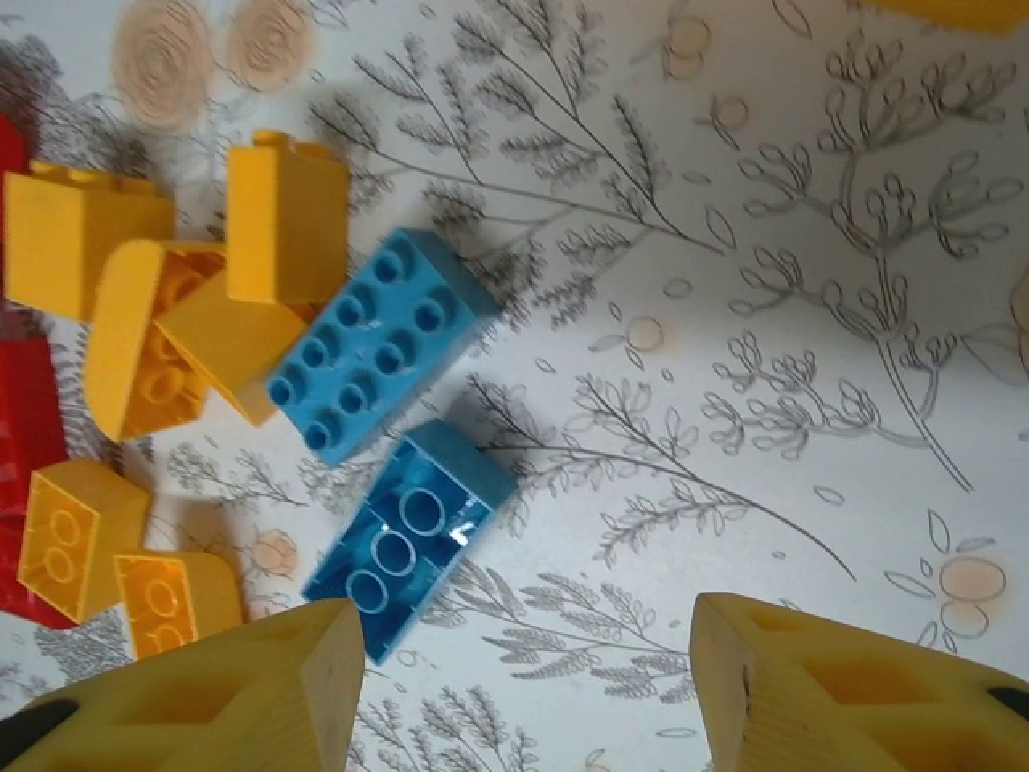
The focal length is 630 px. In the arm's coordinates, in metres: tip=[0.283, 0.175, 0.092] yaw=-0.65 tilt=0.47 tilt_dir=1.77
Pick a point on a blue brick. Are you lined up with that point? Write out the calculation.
Blue brick: pixel (412, 309)
Going straight down, the gripper lands at: (629, 480)
Offset right in the image ≈ -0.049 m
Offset up in the image ≈ 0.046 m
Image right, in the arm's axes = (cos(yaw), sin(yaw)) = (cos(-0.65), sin(-0.65)) = (0.796, -0.605)
Image up, in the arm's axes = (-sin(yaw), cos(yaw)) = (0.605, 0.796)
Move = offset right * image right + offset up * image up = -0.049 * (0.796, -0.605) + 0.046 * (0.605, 0.796) = (-0.011, 0.066) m
Target = tip + move = (0.283, 0.175) + (-0.011, 0.066) = (0.272, 0.241) m
Length of the move = sqrt((-0.011)^2 + 0.066^2) = 0.067 m
Lined up (within 0.02 m)? 0.067 >= 0.02, so no
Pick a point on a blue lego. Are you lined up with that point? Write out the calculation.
Blue lego: pixel (438, 491)
Going straight down, the gripper lands at: (629, 480)
Offset right in the image ≈ -0.046 m
Offset up in the image ≈ -0.001 m
Image right, in the arm's axes = (cos(yaw), sin(yaw)) = (cos(-0.65), sin(-0.65)) = (0.796, -0.605)
Image up, in the arm's axes = (-sin(yaw), cos(yaw)) = (0.605, 0.796)
Move = offset right * image right + offset up * image up = -0.046 * (0.796, -0.605) + (-0.001) * (0.605, 0.796) = (-0.037, 0.027) m
Target = tip + move = (0.283, 0.175) + (-0.037, 0.027) = (0.246, 0.202) m
Length of the move = sqrt((-0.037)^2 + 0.027^2) = 0.046 m
Lined up (within 0.02 m)? 0.046 >= 0.02, so no
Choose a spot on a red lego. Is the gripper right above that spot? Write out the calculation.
Red lego: pixel (29, 414)
Going straight down, the gripper lands at: (629, 480)
Offset right in the image ≈ -0.217 m
Offset up in the image ≈ 0.010 m
Image right, in the arm's axes = (cos(yaw), sin(yaw)) = (cos(-0.65), sin(-0.65)) = (0.796, -0.605)
Image up, in the arm's axes = (-sin(yaw), cos(yaw)) = (0.605, 0.796)
Move = offset right * image right + offset up * image up = -0.217 * (0.796, -0.605) + 0.010 * (0.605, 0.796) = (-0.167, 0.139) m
Target = tip + move = (0.283, 0.175) + (-0.167, 0.139) = (0.116, 0.314) m
Length of the move = sqrt((-0.167)^2 + 0.139^2) = 0.217 m
Lined up (within 0.02 m)? 0.217 >= 0.02, so no
